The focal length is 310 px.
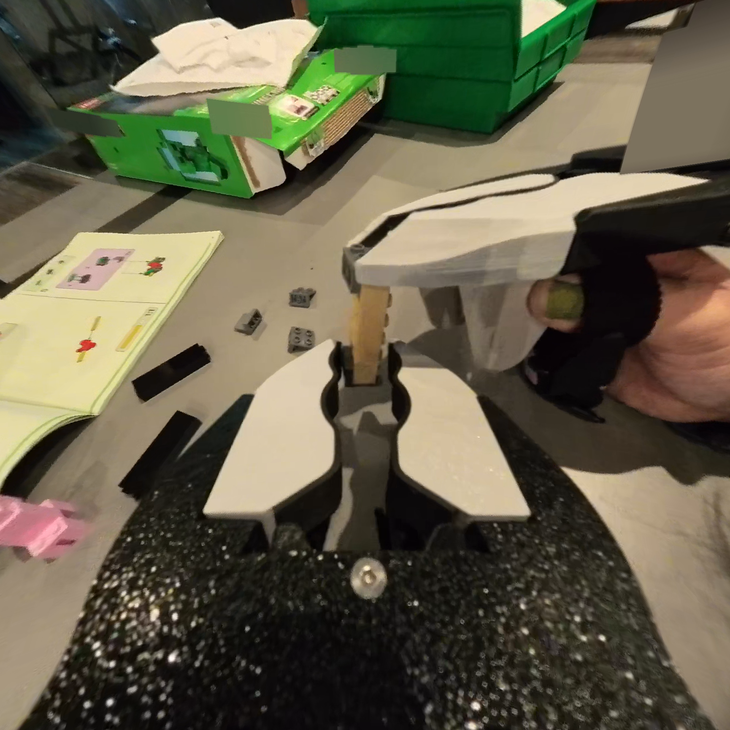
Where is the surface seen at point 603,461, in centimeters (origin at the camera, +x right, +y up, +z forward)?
(12.1, -4.9, 15.4)

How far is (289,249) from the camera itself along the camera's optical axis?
0.288 m

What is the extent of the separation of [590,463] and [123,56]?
4151mm

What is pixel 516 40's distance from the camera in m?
0.287

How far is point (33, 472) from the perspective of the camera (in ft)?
0.612

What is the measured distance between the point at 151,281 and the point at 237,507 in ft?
0.965

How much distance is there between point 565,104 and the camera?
391mm

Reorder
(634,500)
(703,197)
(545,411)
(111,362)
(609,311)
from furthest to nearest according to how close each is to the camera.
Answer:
1. (111,362)
2. (545,411)
3. (634,500)
4. (609,311)
5. (703,197)

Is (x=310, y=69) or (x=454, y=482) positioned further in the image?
(x=310, y=69)

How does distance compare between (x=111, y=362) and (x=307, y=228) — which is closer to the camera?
(x=111, y=362)

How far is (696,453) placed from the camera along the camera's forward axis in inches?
5.98

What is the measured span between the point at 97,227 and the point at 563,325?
0.478 meters

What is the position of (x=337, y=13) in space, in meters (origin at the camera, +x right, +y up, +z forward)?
(-0.033, 0.426, 0.371)

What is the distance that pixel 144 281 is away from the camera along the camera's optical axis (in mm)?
282

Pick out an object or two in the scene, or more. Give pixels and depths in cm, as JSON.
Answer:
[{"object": "green box", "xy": [189, 158], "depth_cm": 33.7}, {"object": "worktop", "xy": [316, 221], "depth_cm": 31.0}, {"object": "booklet", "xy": [79, 316], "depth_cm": 26.3}]

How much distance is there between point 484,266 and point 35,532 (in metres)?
0.232

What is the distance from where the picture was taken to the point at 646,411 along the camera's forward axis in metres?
0.147

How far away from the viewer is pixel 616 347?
3.79 inches
